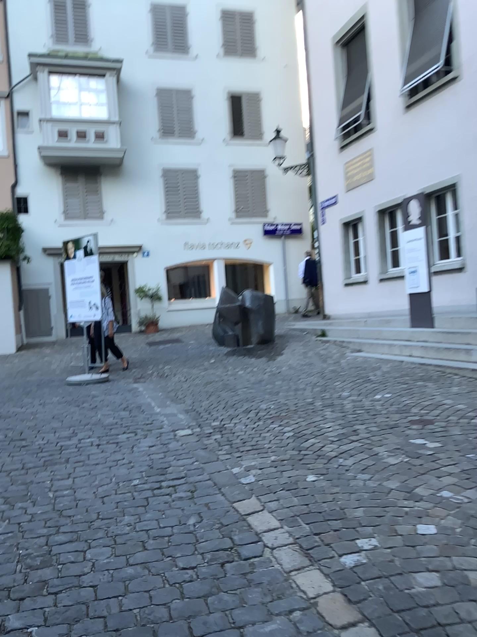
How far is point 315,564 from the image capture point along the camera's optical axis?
2.38 meters

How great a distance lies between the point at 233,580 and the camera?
2.31m

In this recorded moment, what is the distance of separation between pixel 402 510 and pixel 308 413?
2103 millimetres

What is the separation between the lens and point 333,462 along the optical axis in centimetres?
360

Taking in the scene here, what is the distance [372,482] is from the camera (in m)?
3.21

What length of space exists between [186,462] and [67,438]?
138 cm

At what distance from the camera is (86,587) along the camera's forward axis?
230 cm

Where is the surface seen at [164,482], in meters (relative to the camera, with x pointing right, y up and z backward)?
(-0.48, -1.13, -3.48)

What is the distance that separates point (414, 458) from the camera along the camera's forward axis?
3.54m

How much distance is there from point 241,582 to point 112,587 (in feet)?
1.84

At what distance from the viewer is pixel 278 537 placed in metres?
2.65

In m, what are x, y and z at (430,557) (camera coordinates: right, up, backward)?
(0.86, -1.10, -2.36)

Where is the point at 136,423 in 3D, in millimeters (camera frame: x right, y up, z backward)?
(-952, -1051, -4984)

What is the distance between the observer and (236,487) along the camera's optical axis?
3324mm

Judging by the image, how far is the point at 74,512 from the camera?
10.1 feet
